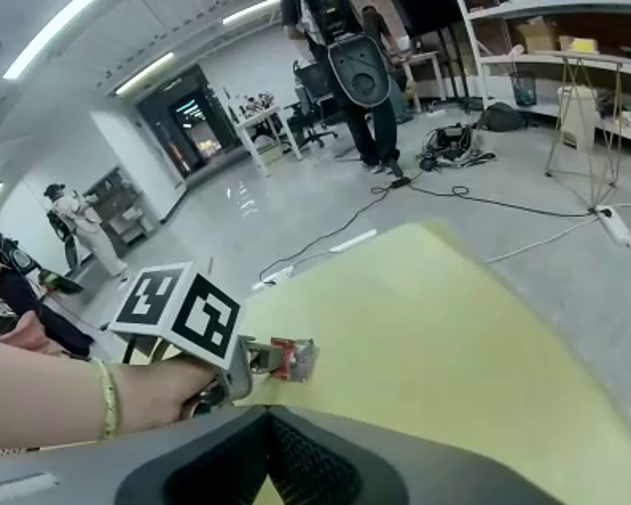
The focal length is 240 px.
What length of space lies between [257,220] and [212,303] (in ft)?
6.143

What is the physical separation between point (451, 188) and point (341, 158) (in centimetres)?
139.2

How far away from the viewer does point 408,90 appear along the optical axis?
293.1 centimetres

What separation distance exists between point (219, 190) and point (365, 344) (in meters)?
3.932

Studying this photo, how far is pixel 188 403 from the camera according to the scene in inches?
6.44

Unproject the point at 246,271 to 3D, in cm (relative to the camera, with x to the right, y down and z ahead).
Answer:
(-40.8, 11.0, 138.3)

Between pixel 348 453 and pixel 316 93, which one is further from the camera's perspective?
pixel 316 93

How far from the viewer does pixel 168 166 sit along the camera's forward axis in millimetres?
4674

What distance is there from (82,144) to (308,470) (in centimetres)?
489.2

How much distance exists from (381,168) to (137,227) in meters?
3.790

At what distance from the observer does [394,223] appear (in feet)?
4.061

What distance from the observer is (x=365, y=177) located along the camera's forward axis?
6.068 feet

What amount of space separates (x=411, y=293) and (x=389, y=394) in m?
0.141

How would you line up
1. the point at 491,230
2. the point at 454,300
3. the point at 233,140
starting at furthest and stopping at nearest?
the point at 233,140
the point at 491,230
the point at 454,300

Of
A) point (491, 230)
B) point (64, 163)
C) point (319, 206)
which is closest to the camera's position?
point (491, 230)

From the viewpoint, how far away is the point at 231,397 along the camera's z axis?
0.164 m

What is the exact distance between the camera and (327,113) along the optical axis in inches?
86.10

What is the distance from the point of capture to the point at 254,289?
121.0cm

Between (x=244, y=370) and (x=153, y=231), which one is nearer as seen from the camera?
(x=244, y=370)

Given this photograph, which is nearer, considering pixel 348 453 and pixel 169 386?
pixel 348 453

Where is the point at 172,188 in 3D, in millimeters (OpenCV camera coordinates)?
(-3006, -1467, 4612)

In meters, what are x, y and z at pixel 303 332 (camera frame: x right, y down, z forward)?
(-0.015, 0.113, 0.332)

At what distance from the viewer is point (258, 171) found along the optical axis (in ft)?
11.731
